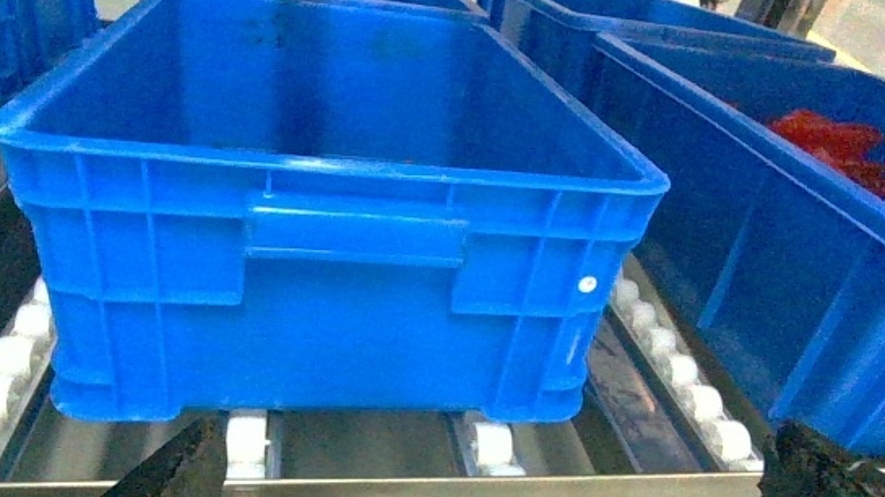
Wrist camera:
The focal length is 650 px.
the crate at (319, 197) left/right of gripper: left
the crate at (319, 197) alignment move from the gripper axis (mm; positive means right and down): [-54, 41]
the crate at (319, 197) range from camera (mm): 297
